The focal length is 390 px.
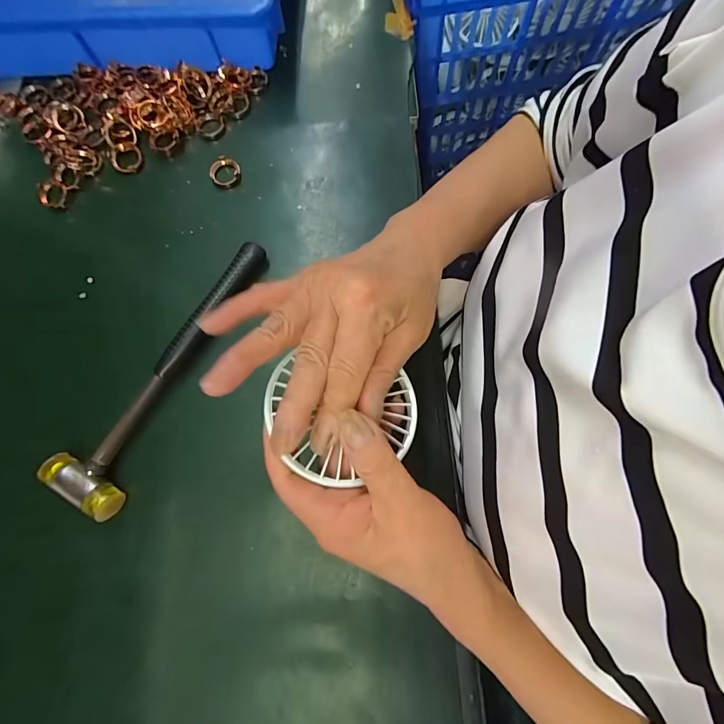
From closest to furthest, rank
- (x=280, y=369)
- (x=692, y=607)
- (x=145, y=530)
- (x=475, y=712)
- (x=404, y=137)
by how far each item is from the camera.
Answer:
(x=692, y=607) < (x=280, y=369) < (x=475, y=712) < (x=145, y=530) < (x=404, y=137)

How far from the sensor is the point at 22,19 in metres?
0.334

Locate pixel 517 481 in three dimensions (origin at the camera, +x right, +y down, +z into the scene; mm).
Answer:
(82, 64, 206)

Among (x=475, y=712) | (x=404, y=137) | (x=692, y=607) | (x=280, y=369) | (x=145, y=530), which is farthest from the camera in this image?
(x=404, y=137)

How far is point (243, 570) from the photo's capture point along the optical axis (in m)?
0.286

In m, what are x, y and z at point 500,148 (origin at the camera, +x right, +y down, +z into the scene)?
(0.110, -0.169, 0.308)

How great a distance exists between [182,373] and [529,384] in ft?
0.840

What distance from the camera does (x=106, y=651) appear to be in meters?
0.274

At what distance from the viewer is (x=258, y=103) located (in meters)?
0.384

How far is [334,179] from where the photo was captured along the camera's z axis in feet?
1.190

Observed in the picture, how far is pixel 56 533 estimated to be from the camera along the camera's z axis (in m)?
0.299

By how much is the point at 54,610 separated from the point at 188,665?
0.111 meters

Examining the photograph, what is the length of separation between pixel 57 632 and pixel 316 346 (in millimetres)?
294

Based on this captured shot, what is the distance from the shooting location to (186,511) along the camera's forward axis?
0.301 metres

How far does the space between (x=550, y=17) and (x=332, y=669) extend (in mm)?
662

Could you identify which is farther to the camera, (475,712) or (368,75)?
(368,75)

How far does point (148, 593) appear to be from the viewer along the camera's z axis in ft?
0.931

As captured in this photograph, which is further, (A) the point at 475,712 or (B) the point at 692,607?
(A) the point at 475,712

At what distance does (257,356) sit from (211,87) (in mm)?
333

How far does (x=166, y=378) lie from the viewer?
1.009 feet

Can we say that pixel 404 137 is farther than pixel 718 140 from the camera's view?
Yes

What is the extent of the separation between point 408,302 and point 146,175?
0.328m

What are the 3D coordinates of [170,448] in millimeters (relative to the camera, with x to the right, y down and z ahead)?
(-153, 69, 312)
